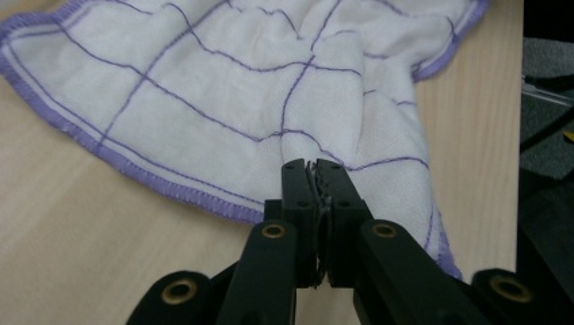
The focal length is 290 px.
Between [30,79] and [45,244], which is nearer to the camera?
[45,244]

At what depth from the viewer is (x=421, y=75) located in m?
0.18

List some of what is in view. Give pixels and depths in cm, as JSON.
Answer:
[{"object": "cloth", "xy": [224, 88], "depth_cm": 16.6}]

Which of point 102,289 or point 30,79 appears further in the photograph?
point 30,79

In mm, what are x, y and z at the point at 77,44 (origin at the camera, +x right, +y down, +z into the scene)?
(-124, -70, 172)

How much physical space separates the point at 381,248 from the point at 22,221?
0.14m

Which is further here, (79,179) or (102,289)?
(79,179)

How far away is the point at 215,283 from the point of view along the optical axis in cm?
6.1

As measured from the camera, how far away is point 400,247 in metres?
0.06

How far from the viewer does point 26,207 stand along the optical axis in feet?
0.41

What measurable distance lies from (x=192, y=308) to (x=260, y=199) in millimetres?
66

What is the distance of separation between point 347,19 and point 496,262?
16.3cm

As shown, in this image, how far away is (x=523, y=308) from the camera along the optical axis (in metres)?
0.05

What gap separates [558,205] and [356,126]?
0.19 m

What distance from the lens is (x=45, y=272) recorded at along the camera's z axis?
11.2cm

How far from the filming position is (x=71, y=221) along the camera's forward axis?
12.3 centimetres

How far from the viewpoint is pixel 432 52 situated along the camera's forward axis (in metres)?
0.19

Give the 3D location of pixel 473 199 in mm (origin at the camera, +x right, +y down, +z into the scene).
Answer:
(89, 18, 140)
